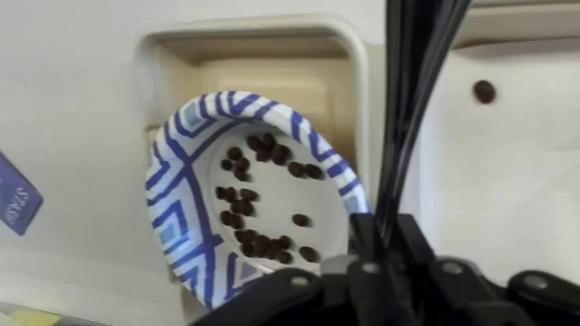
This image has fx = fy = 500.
Query: I'm wondering how far the spoon @ x=422, y=37 is from the point at x=220, y=172.
Result: Estimated: 8.3 inches.
Query: How far into the scene is the spoon @ x=422, y=37, counting from the camera?
Result: 4.7 inches, roughly.
Query: Estimate the camera's range to the point at x=130, y=266.
Result: About 15.8 inches.
